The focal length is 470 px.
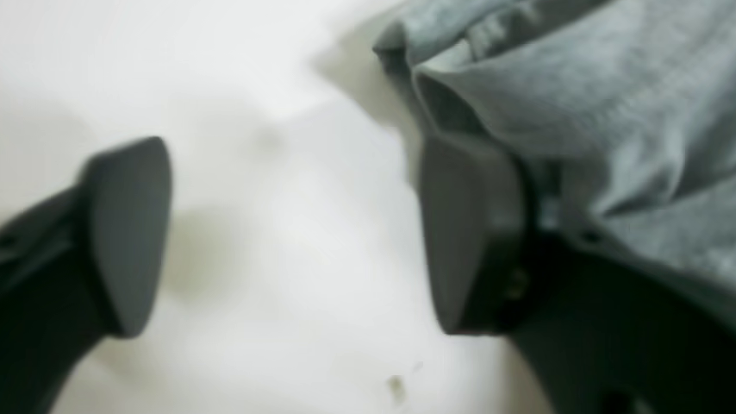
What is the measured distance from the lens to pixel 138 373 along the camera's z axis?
195mm

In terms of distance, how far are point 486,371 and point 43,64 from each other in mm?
235

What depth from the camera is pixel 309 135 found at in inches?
7.65

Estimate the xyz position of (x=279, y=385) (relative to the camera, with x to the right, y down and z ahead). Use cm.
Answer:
(-3.7, 7.4, 19.3)

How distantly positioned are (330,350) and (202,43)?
0.142 metres

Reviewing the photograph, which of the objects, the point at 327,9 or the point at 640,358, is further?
the point at 327,9

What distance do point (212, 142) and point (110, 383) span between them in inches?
4.54

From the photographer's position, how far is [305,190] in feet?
0.637

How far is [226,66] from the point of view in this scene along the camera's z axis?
0.195 metres

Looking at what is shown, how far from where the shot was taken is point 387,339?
193mm

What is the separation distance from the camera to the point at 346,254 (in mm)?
194

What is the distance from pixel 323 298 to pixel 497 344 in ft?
0.231

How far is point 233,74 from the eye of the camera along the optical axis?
0.639 feet

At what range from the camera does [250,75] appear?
19.5 cm

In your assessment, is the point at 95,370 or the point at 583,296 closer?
the point at 583,296

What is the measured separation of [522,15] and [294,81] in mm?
93

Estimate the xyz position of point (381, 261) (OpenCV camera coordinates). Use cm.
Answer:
(0.5, 2.2, 19.4)

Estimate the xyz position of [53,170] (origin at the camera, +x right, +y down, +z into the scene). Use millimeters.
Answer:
(-144, -17, 197)

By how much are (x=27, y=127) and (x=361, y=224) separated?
161 millimetres

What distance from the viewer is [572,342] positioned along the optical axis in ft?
0.258

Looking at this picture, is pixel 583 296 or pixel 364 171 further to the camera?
pixel 364 171
